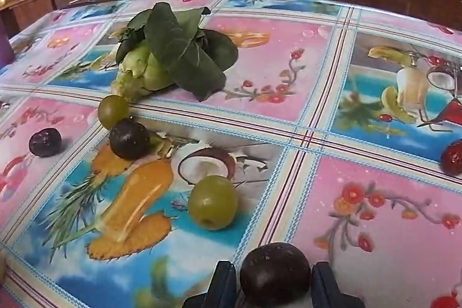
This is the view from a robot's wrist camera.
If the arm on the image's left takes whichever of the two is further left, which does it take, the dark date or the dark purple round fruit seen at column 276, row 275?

the dark date

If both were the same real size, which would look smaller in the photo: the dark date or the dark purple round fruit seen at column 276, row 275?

the dark date

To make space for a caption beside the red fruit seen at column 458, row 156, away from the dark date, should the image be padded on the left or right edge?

right

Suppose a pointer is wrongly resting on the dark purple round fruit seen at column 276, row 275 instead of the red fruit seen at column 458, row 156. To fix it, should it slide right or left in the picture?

right

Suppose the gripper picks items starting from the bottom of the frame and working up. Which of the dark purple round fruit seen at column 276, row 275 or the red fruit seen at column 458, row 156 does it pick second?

the red fruit

